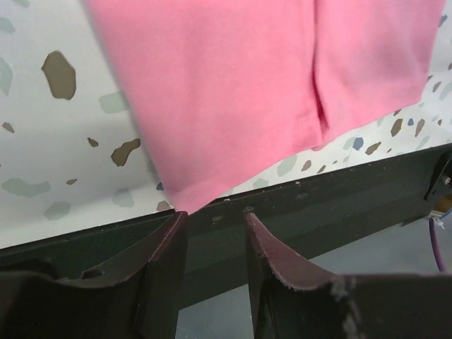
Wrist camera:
Left of the end effector or right of it, where's the pink cloth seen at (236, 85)?

right

